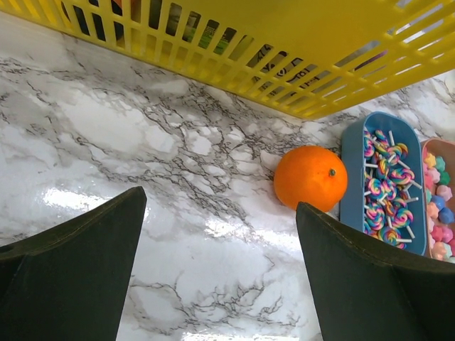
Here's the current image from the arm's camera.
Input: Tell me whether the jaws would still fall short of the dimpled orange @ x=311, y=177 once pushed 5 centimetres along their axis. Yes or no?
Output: Yes.
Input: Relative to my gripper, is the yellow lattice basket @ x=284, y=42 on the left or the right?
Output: Right.
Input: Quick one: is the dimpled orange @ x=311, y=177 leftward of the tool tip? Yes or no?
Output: No.
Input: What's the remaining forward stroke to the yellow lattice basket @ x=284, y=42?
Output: About 0.140 metres.
